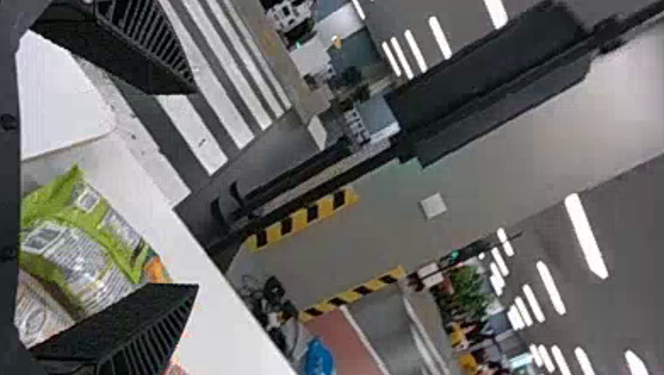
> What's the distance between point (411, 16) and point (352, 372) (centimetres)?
610.7 centimetres
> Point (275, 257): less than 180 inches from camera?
Yes
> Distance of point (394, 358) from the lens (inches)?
169.5 inches
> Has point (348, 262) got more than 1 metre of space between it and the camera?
Yes
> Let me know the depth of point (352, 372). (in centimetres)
311.0 centimetres
